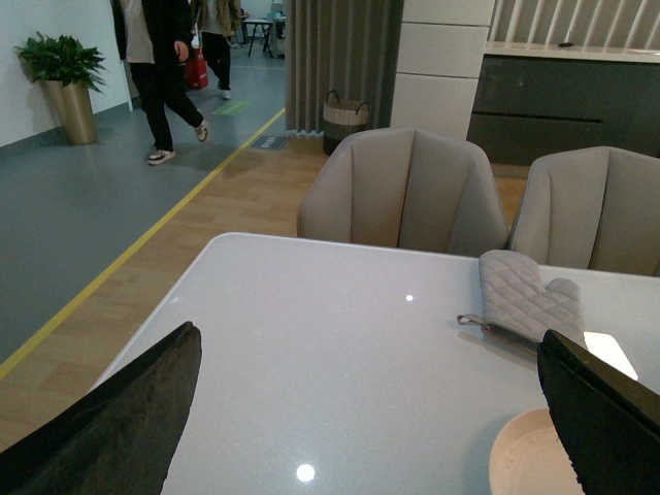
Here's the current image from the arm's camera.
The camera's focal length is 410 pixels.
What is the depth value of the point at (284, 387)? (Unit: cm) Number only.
51.8
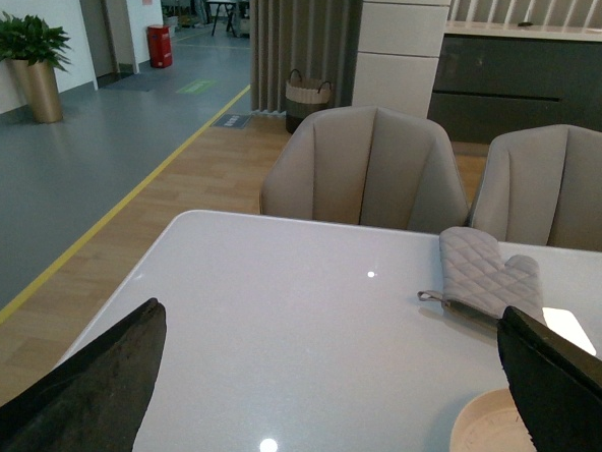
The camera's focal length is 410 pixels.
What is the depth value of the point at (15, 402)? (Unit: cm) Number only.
6.3
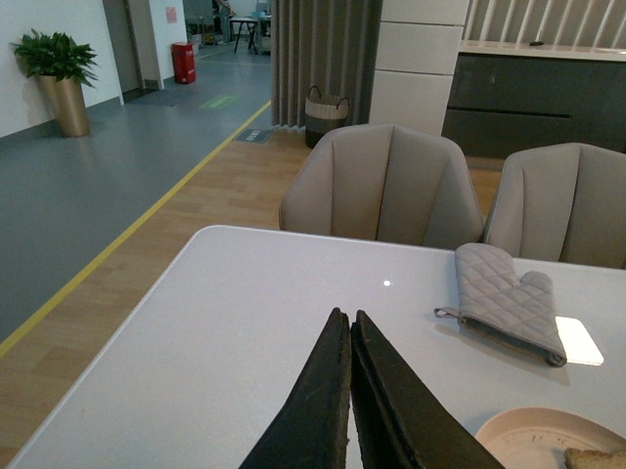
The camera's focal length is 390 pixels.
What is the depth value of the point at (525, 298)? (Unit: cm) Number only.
60.8
